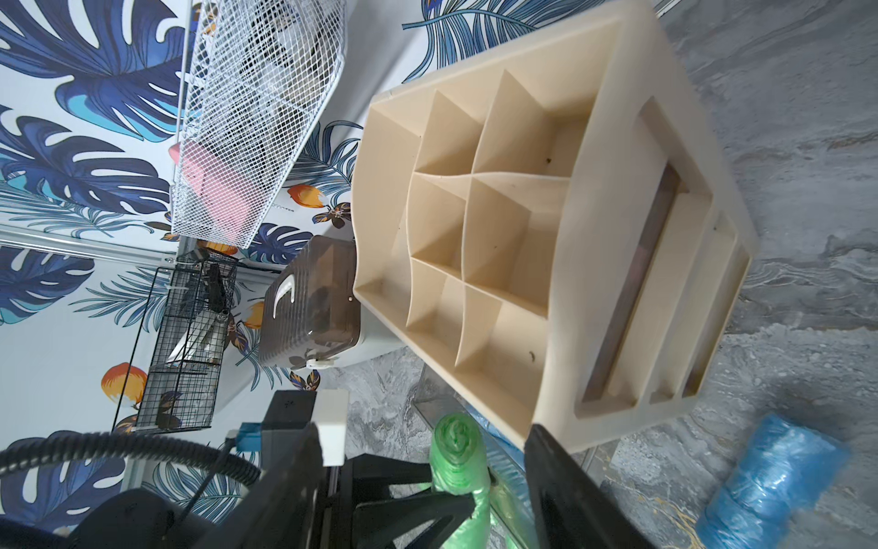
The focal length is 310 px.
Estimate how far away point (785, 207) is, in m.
0.259
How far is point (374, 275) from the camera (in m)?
0.287
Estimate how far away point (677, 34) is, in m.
0.347
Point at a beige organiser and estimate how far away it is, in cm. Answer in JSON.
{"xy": [553, 185], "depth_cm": 12.3}
